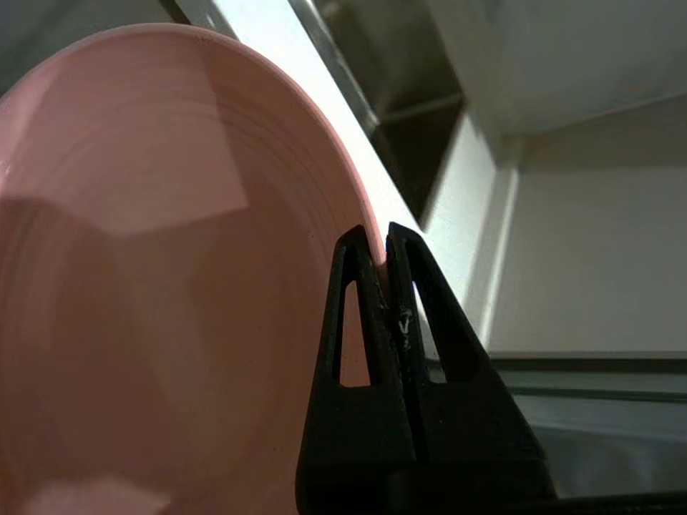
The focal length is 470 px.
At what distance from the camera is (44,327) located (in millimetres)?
188

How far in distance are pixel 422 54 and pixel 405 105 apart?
120 mm

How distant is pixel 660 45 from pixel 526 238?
0.441m

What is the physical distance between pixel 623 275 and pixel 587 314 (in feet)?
0.262

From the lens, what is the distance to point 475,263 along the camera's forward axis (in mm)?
813

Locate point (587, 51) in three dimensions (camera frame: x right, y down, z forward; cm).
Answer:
(47.9, -40.5, 90.3)

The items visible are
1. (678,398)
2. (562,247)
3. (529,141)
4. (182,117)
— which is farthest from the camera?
(529,141)

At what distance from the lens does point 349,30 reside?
0.939 metres

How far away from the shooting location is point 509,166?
1.002 meters

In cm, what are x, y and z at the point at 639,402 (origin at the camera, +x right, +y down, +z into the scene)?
(34.6, 17.0, 53.1)

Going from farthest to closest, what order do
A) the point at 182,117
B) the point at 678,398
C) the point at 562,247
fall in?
the point at 562,247, the point at 678,398, the point at 182,117

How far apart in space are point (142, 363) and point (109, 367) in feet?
0.048

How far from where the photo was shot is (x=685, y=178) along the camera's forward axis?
69.7cm

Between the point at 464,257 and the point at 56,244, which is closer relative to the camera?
the point at 56,244

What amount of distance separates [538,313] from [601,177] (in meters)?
0.321

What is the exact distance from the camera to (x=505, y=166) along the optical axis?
3.294 ft

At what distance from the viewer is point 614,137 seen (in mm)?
881

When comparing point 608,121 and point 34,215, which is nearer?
point 34,215

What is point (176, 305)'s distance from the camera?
17.8cm

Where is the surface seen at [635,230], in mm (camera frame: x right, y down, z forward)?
(434, -40, 680)

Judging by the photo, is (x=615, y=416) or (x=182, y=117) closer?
(x=182, y=117)

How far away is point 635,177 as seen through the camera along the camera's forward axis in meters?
0.764

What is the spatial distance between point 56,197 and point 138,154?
0.040m
